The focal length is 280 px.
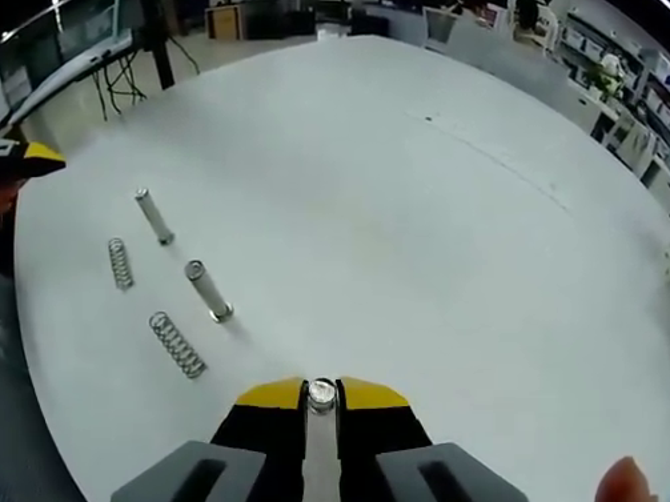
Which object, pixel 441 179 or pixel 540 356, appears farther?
pixel 441 179

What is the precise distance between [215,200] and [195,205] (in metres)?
0.02

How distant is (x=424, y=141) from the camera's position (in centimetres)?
34.1

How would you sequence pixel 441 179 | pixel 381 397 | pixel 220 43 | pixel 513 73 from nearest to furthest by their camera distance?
1. pixel 381 397
2. pixel 441 179
3. pixel 513 73
4. pixel 220 43

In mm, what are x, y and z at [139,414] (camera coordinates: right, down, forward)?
(-127, 109, 130)

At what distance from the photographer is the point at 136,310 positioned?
6.89 inches

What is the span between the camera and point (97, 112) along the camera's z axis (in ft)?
5.83

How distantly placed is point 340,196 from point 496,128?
1.191ft

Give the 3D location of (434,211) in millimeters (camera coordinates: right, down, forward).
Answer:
(97, -39, 259)

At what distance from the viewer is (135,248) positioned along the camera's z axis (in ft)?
0.69

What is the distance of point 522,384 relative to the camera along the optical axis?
160 millimetres

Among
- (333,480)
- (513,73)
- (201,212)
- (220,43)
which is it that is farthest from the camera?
(220,43)

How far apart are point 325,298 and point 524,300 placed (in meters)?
0.17

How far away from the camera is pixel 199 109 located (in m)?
0.38

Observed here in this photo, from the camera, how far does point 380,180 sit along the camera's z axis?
0.922ft

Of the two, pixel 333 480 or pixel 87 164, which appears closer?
pixel 333 480

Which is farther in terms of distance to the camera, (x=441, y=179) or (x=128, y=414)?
(x=441, y=179)

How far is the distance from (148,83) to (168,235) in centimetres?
316.4

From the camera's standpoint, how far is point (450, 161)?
0.32 metres

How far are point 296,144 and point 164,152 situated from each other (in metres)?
0.17

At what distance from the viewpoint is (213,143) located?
1.028 ft

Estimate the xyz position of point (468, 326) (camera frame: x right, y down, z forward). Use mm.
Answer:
(100, 55, 188)

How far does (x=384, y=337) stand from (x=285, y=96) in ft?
1.30
